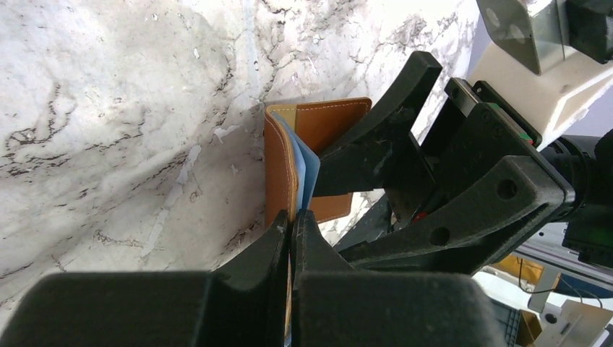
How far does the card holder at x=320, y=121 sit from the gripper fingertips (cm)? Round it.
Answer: 8
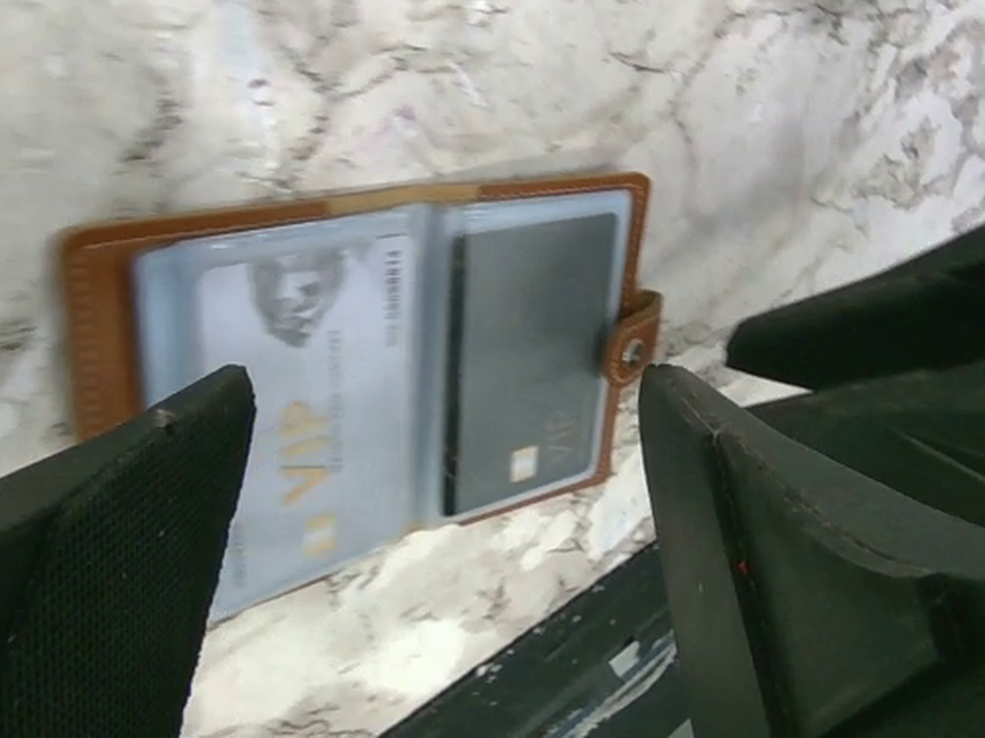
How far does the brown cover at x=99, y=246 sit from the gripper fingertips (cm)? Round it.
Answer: 7
